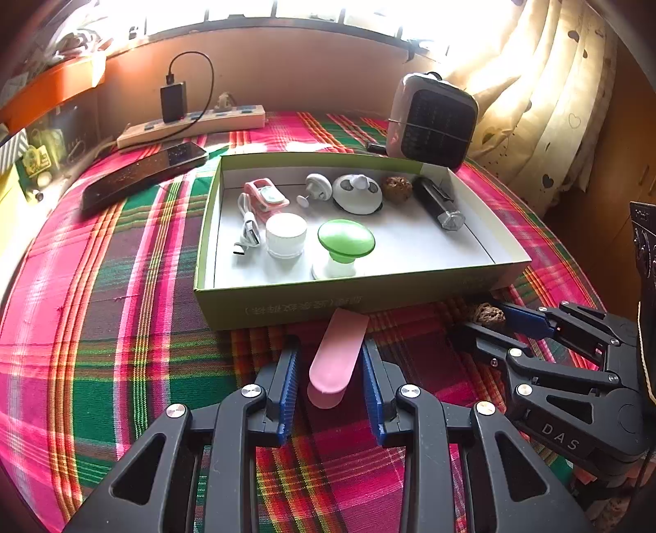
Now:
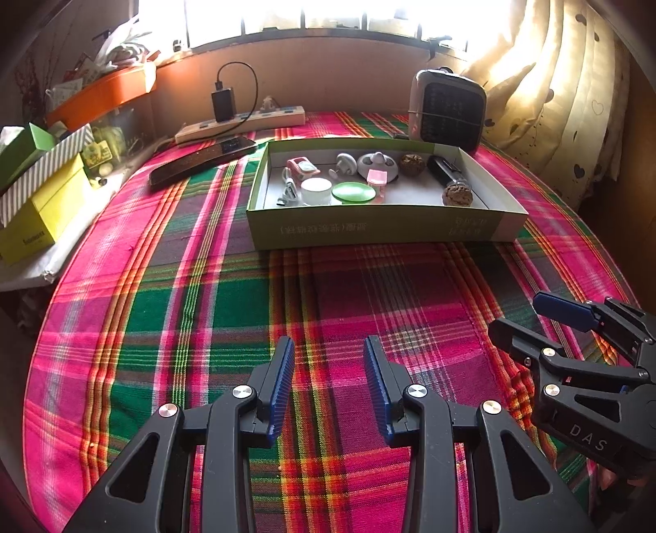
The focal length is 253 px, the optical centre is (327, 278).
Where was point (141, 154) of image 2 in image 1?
[81, 161]
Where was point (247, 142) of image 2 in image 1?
[195, 150]
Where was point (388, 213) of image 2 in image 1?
[389, 282]
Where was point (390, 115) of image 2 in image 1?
[358, 118]
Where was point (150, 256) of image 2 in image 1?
[81, 325]
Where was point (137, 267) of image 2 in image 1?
[68, 340]
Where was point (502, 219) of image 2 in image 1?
[507, 271]
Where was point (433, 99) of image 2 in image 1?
[420, 108]
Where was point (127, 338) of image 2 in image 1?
[78, 445]
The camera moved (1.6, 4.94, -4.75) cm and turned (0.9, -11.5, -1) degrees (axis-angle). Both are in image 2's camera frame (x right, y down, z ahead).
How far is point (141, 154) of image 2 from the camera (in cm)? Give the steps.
Same point in image 1: (81, 161)
Lens distortion: too large to triangulate
Estimated depth ≈ 39.7 cm
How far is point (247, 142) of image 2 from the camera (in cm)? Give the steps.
Same point in image 1: (195, 150)
Lens distortion: too large to triangulate
Estimated depth ≈ 31.8 cm
